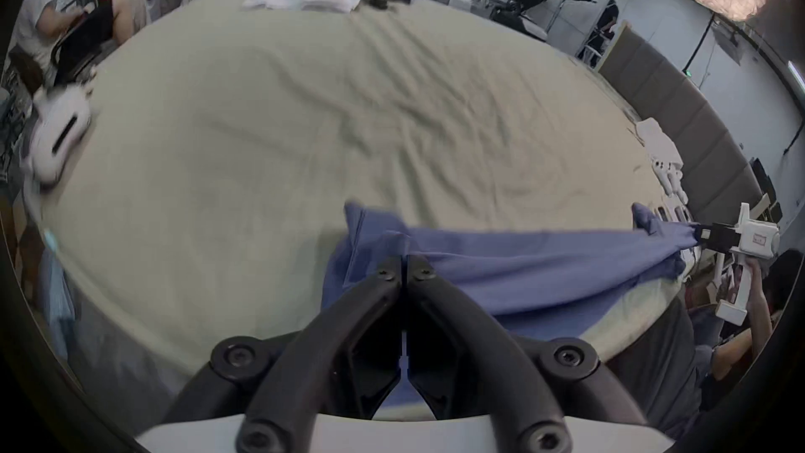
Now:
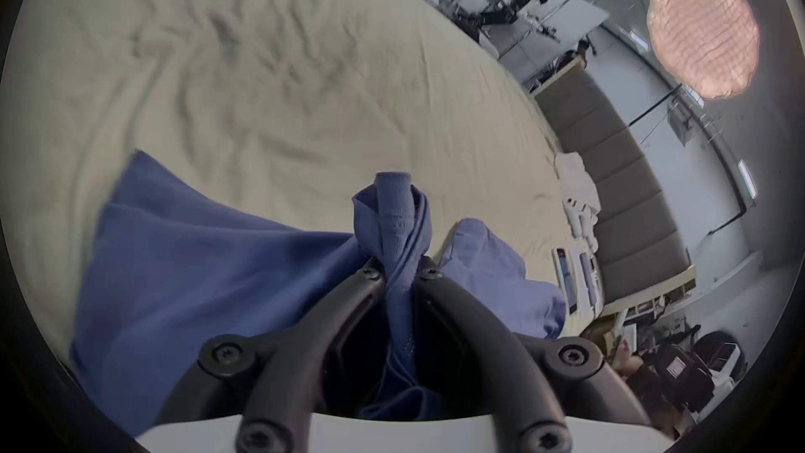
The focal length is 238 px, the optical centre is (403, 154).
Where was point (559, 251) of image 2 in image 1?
[660, 209]
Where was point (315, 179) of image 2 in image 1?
[536, 207]
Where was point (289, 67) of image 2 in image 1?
[479, 136]
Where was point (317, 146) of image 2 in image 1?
[526, 187]
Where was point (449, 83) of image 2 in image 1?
[551, 99]
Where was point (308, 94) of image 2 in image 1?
[501, 153]
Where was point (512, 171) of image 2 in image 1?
[614, 156]
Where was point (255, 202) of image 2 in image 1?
[520, 233]
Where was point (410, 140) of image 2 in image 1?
[559, 161]
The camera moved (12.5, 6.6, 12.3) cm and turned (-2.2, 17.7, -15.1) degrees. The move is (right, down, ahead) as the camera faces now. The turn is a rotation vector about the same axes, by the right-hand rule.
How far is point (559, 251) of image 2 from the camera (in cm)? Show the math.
Match in image 1: (660, 209)
Lens distortion: too large to triangulate
Depth by eye ≈ 41.3 cm
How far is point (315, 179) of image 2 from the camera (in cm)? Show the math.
Match in image 1: (536, 207)
Lens distortion: too large to triangulate
Depth by eye ≈ 17.5 cm
